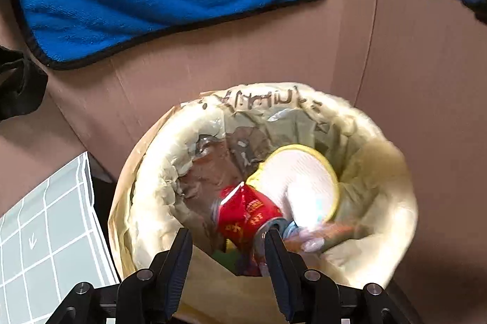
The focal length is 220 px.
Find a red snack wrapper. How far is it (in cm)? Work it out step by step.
Pixel: (247, 211)
Edge pixels: (222, 236), (261, 193)
Size in the image = sqrt((261 - 222)^2 + (236 - 193)^2) = 58 px
True size: about 7.0 cm
Depth = focal length * true size / size in the image = 220 * 7.0 / 58 = 26.6 cm
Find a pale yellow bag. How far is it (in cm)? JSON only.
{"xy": [398, 211], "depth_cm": 11.7}
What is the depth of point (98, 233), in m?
0.14
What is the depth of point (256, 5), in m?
0.17
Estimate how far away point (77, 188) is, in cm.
16.3
